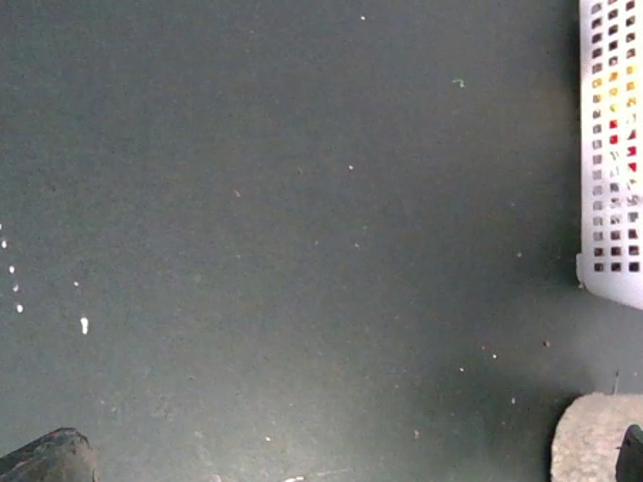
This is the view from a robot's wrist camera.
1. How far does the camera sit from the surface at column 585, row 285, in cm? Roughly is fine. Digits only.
39
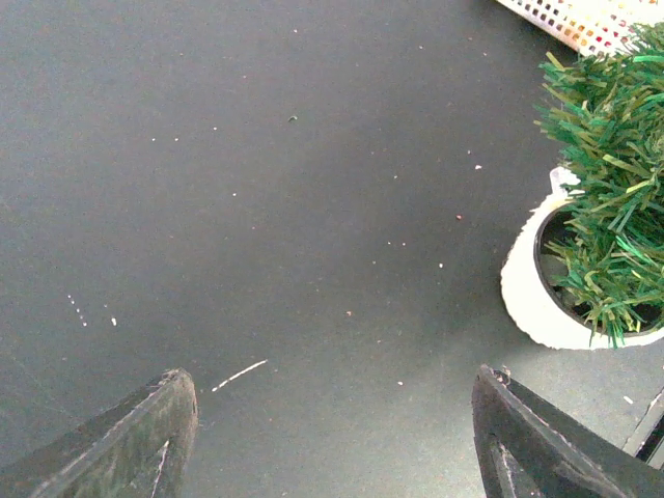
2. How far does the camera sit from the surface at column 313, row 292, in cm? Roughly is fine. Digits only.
32
